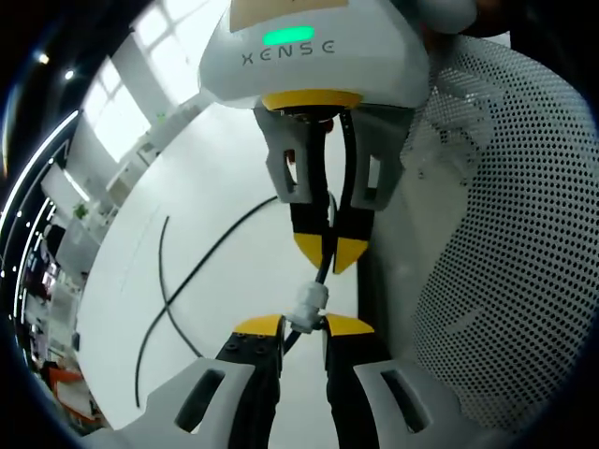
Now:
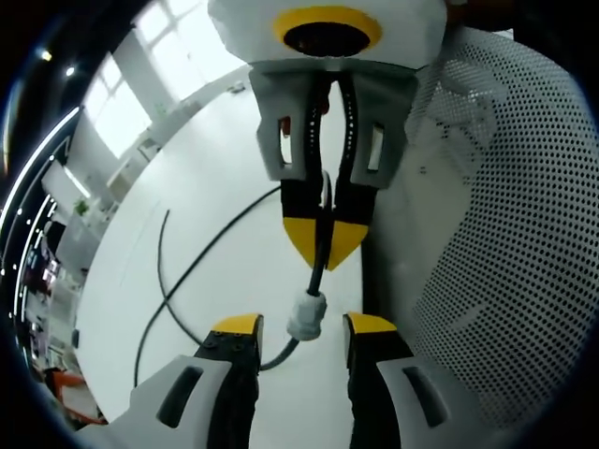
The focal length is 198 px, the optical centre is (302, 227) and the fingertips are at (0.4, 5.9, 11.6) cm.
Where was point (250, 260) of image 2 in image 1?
[251, 265]
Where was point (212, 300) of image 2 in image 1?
[213, 306]
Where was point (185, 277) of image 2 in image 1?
[186, 283]
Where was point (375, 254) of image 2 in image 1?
[373, 259]
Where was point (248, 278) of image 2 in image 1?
[249, 283]
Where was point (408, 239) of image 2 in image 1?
[405, 245]
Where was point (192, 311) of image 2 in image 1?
[194, 317]
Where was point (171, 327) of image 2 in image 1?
[171, 333]
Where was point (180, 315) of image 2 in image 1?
[180, 321]
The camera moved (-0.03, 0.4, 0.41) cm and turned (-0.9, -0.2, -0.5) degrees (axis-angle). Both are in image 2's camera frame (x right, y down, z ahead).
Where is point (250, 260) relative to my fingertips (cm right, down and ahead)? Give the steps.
In image 1: (251, 265)
Lens distortion: small
Without the rotation = (251, 265) rotated by (0.9, 0.2, 0.5) degrees = (252, 261)
Disparity in x = 252 - 250 = 2 px, too small to triangulate
Depth by eye ~ 26.0 cm
Right of the camera ~ -7.1 cm
Down from the camera ~ 4.6 cm
From the fingertips = (right, down, depth) - fingertips = (-7.1, 4.6, 26.0) - (0.4, 5.9, 11.6) = (-7.5, -1.3, 14.4) cm
Between the fingers? no
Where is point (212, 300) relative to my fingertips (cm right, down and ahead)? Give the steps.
In image 1: (213, 306)
Lens distortion: too large to triangulate
Depth by eye ~ 24.0 cm
Right of the camera ~ -12.3 cm
Down from the camera ~ 10.2 cm
From the fingertips = (right, down, depth) - fingertips = (-12.3, 10.2, 24.0) - (0.4, 5.9, 11.6) = (-12.7, 4.3, 12.4) cm
Between the fingers? no
